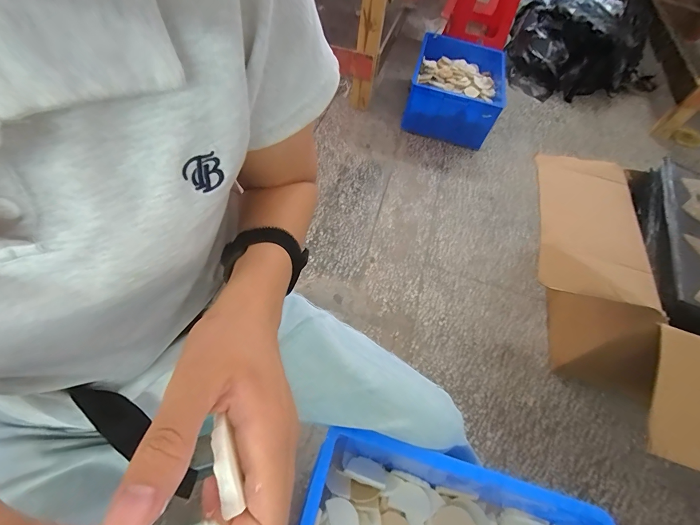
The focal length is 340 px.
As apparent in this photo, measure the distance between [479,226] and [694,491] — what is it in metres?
0.916

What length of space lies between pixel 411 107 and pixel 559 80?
880mm

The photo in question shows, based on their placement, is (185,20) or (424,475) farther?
(424,475)

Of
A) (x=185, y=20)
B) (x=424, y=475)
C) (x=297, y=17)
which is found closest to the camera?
(x=185, y=20)

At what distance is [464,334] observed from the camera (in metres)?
1.063

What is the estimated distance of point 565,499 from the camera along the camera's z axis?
18.30 inches

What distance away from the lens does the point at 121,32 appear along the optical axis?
0.436 ft

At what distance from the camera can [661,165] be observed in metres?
0.894

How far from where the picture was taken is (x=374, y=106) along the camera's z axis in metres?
1.620

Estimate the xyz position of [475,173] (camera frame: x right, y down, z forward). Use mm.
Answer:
(533, -378, 1452)

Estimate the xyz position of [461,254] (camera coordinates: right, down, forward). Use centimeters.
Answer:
(39.6, -2.8, 121.8)

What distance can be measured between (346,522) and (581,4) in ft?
8.254

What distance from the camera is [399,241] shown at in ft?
4.094

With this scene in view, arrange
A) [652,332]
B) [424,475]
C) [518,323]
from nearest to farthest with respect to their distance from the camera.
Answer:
1. [424,475]
2. [652,332]
3. [518,323]

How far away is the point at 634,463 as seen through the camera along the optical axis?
885 mm

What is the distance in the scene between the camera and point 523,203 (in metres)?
1.471

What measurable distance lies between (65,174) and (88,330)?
0.324 feet

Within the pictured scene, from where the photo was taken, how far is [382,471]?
0.568 meters

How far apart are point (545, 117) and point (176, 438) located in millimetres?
2175

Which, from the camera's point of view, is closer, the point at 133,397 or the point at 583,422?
the point at 133,397

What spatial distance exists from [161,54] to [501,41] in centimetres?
235.9

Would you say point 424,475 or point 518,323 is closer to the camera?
point 424,475

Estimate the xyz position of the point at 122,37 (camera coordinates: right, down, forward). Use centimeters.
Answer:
(-8.9, -8.8, 13.4)
